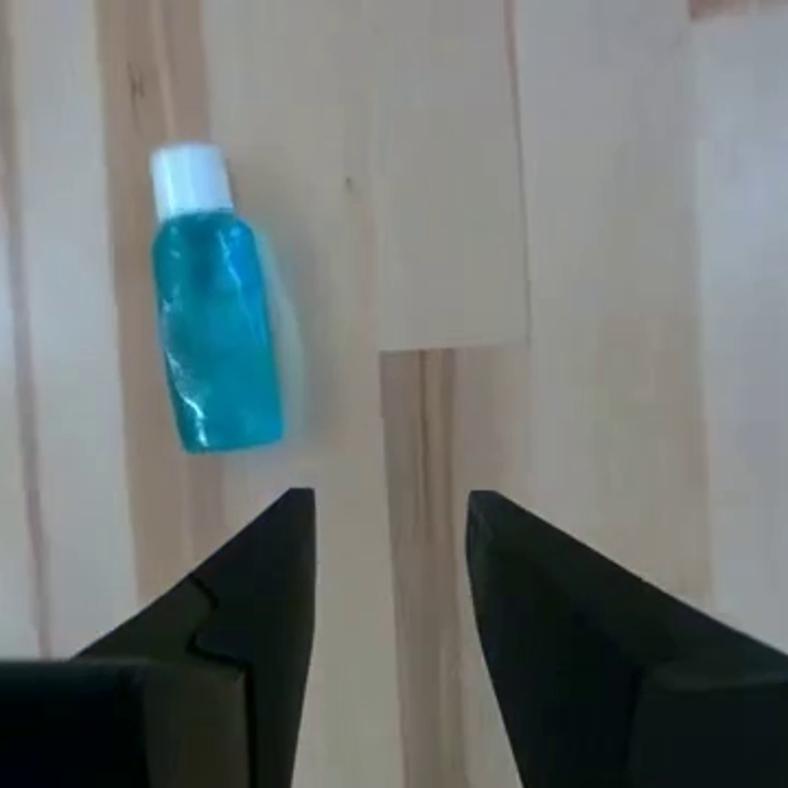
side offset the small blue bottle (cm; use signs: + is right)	-4.2
